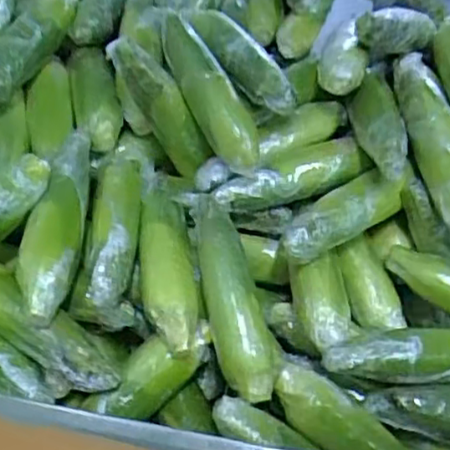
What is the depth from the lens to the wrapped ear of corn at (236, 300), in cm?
63.7
